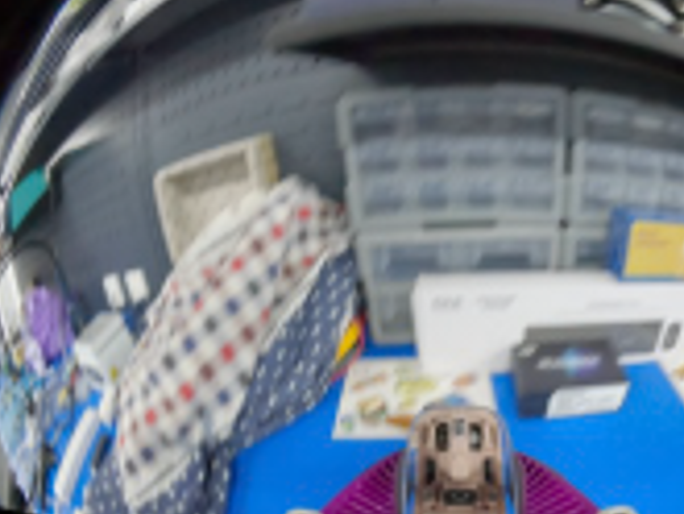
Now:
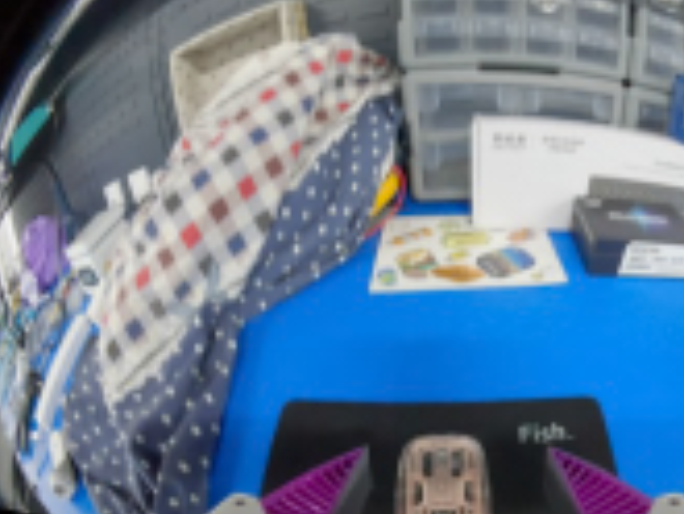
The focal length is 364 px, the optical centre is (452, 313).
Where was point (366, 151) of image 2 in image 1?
[326, 312]
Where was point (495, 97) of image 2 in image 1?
[437, 255]
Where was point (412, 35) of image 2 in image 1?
[359, 197]
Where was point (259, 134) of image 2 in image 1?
[234, 303]
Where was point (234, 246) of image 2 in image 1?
[221, 399]
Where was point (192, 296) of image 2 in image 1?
[192, 435]
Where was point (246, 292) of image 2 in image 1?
[234, 432]
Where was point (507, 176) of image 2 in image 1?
[448, 332]
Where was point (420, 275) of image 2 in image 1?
[375, 423]
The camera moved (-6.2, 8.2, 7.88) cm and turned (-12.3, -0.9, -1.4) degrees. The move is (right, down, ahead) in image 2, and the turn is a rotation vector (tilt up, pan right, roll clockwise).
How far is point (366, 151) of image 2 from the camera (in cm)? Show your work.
Match in image 1: (326, 312)
Lens distortion: too large to triangulate
Depth by eye ≈ 38.7 cm
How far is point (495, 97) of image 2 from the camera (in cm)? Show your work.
Match in image 1: (437, 255)
Lens distortion: too large to triangulate
Depth by eye ≈ 39.2 cm
